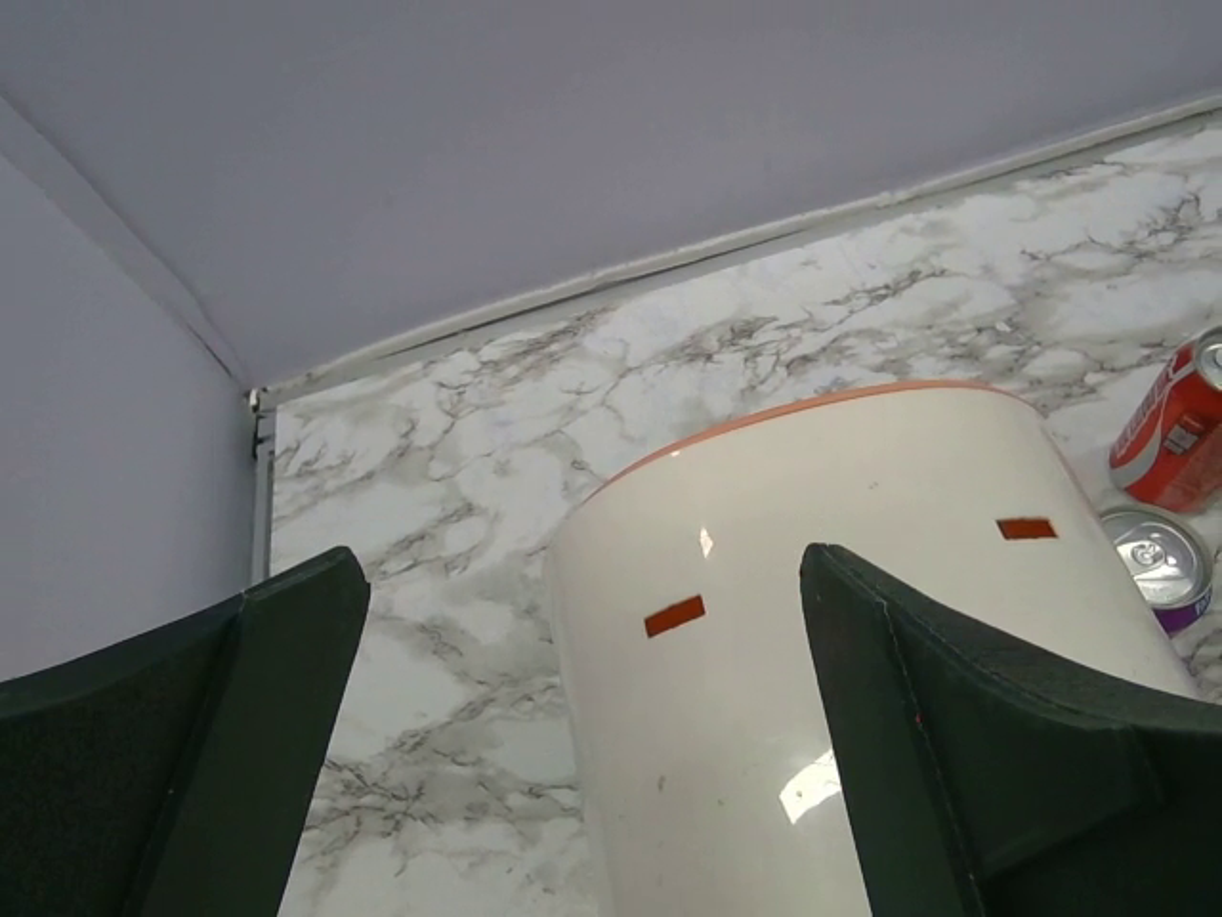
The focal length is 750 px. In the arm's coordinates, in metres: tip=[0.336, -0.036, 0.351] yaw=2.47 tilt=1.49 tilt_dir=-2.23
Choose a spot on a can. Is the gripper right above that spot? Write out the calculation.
Can: at (1165, 457)
Spot straight below the gripper: (653, 715)
Error right in the picture ≈ 0.282 m
Error up in the picture ≈ 0.178 m
Picture right, in the arm's axes = (cos(yaw), sin(yaw)) = (cos(2.47), sin(2.47)) = (-0.783, 0.622)
Picture up, in the arm's axes = (-sin(yaw), cos(yaw)) = (-0.622, -0.783)
Move = error right · picture right + error up · picture up = 0.282 · (-0.783, 0.622) + 0.178 · (-0.622, -0.783) = (-0.332, 0.036) m
Target = tip + move = (0.336, -0.036) + (-0.332, 0.036) = (0.004, 0.000) m
Length of the move = √((-0.332)² + 0.036²) = 0.334 m
Lined up (within 0.02 m)? 0.334 ≥ 0.02, so no
